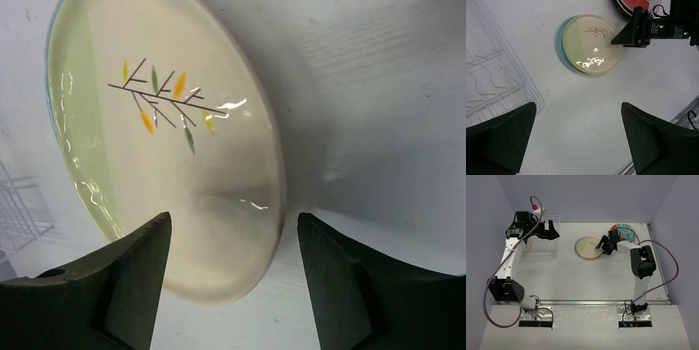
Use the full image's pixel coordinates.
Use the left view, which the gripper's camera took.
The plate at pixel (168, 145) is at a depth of 19.3 centimeters.
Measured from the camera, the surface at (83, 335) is 6.6 centimeters away.
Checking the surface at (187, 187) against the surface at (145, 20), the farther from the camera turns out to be the surface at (187, 187).
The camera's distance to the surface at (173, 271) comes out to 23.8 centimeters.
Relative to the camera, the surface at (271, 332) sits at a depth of 21.7 centimeters.
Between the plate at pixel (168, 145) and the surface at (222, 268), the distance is 9.5 centimeters.
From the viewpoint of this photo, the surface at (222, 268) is 20.7 centimeters away.
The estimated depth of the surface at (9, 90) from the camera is 30.6 centimeters.
